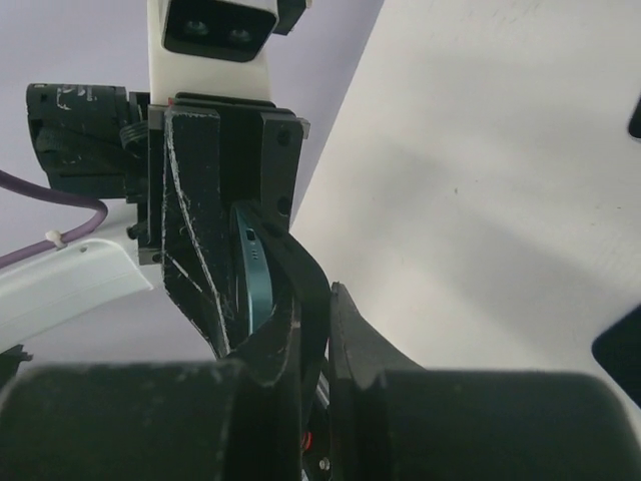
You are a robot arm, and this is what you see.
Along the camera's viewing axis, the point at <433, 325> is 39.7 centimeters out.
Along the camera's viewing axis, the point at <529, 229> is 33.2 centimeters out.
Along the camera's viewing axis, the point at <39, 348> is 67.5 centimeters out.
Along the camera's viewing axis, the point at <96, 189> is 25.8 centimeters out.
Along the camera's viewing axis, the point at <589, 32> is 32.3 centimeters out.
Along the camera's viewing axis, the point at <536, 357> is 30.9 centimeters out.
Along the camera's viewing axis, the point at <288, 298> is 12.4 centimeters out.
The point at <288, 298> lies at a distance from the point at <536, 357> of about 26.9 centimeters.
